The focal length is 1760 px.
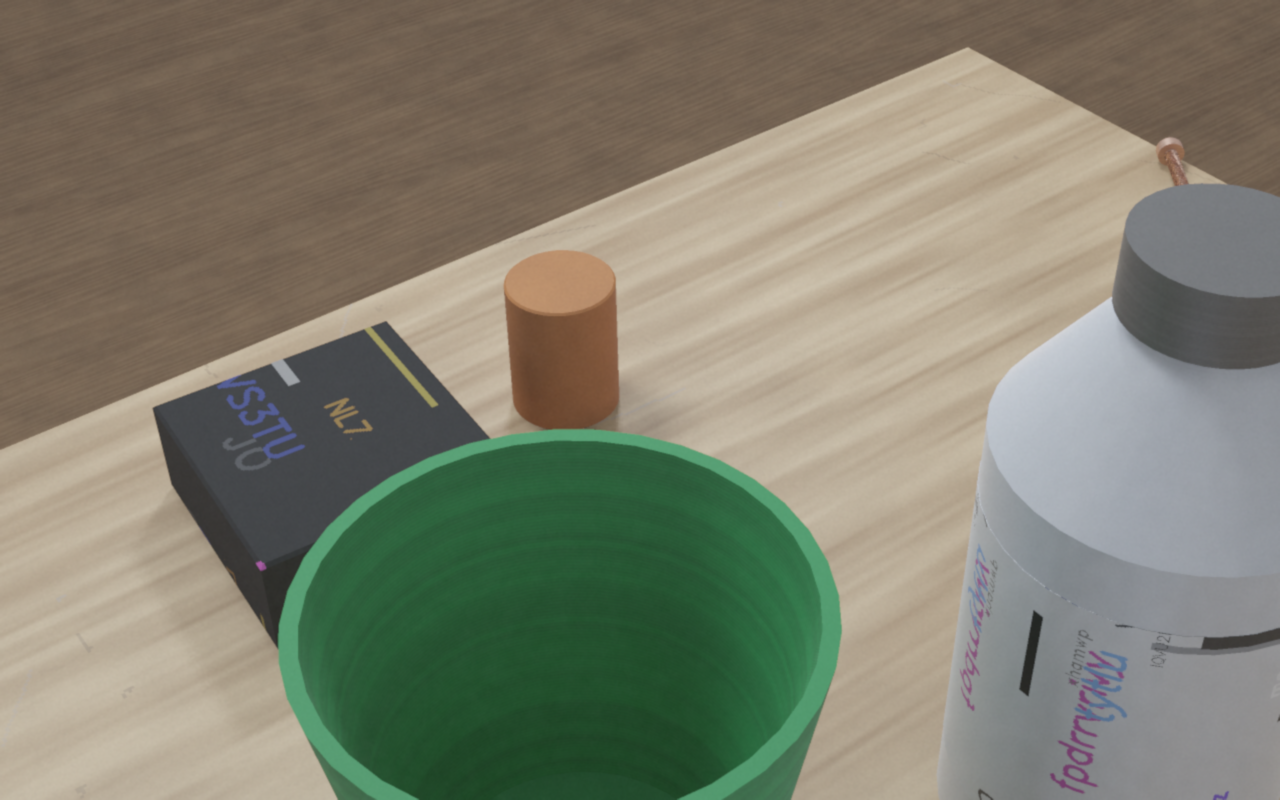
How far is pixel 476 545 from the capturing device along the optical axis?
1.025 feet

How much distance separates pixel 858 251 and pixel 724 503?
0.200m

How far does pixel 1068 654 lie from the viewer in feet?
0.924

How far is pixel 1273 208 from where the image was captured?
0.266m

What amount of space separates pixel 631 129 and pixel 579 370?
6.370 feet

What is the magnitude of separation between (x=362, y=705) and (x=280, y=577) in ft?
0.236

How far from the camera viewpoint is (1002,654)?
0.296 metres

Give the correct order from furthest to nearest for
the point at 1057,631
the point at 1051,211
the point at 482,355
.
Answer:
1. the point at 1051,211
2. the point at 482,355
3. the point at 1057,631

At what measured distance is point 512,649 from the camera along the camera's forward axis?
1.069ft

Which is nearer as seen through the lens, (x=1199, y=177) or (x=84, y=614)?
(x=84, y=614)

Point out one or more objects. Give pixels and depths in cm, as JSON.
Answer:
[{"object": "box", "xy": [302, 450], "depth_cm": 38.6}]

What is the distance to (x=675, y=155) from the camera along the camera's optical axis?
2.275 metres

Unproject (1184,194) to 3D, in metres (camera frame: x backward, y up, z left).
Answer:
(-0.269, 0.031, -0.083)

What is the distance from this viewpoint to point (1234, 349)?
255 millimetres

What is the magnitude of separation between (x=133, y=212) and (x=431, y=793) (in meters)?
1.983

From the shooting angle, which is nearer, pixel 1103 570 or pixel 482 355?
pixel 1103 570

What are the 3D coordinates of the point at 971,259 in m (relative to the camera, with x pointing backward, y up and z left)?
(-0.482, 0.039, -0.091)

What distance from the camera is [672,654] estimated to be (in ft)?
1.059
